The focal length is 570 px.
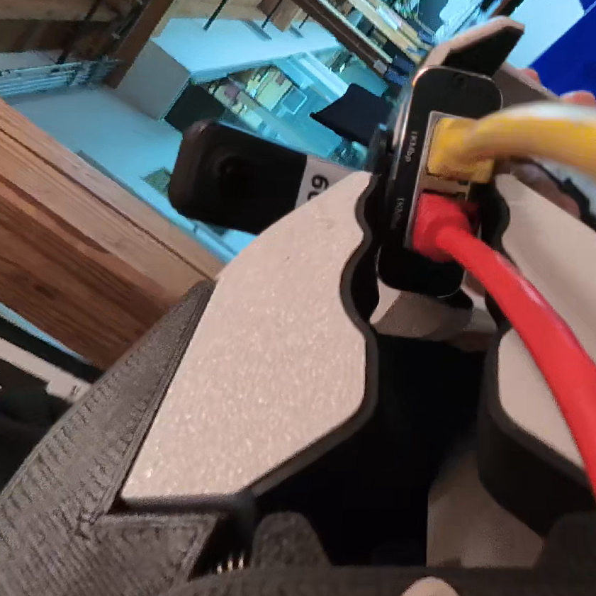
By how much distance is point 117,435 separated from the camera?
0.080 m

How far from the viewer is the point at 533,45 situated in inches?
35.45

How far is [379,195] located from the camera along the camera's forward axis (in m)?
0.121

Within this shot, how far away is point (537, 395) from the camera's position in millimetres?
72

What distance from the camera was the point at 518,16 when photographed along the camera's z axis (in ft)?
4.545

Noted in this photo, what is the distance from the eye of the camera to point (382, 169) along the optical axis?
13.1 cm

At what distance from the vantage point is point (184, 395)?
8.2 centimetres

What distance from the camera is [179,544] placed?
68 millimetres
